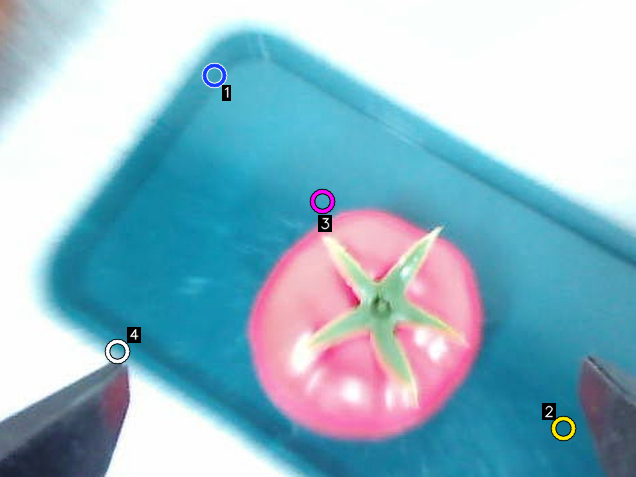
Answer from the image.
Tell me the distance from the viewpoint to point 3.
0.271 metres.
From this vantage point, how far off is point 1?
0.288 metres.
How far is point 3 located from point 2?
0.137 metres.
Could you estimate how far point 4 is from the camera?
0.262 metres.
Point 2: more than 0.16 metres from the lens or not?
Yep.
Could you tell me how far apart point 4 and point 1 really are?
0.131 metres.
